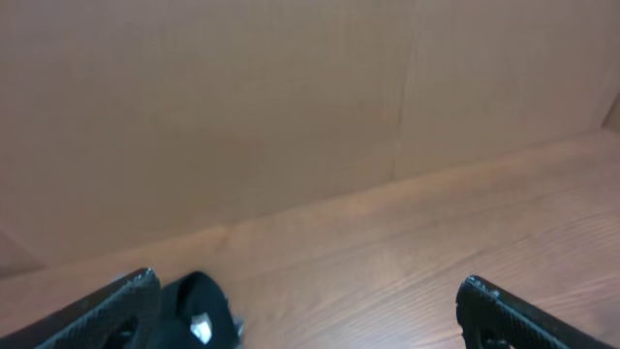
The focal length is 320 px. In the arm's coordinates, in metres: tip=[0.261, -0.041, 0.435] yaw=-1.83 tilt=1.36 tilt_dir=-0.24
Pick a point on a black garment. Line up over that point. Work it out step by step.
Black garment: at (199, 310)
Spot straight below the gripper: below the image
Error right in the image ~ -0.184 m
Error up in the image ~ 0.184 m
Image right, in the arm's axes = (cos(yaw), sin(yaw)) = (cos(-1.83), sin(-1.83)) = (-0.256, -0.967)
Image up, in the arm's axes = (-sin(yaw), cos(yaw)) = (0.967, -0.256)
Move = error right * image right + error up * image up = -0.184 * (-0.256, -0.967) + 0.184 * (0.967, -0.256) = (0.225, 0.131) m
New position = tip + move = (0.261, -0.041) + (0.225, 0.131) = (0.486, 0.090) m
Length of the move = sqrt(0.225**2 + 0.131**2) = 0.260 m
Lined up already (within 0.02 m)? 0.260 >= 0.02, so no
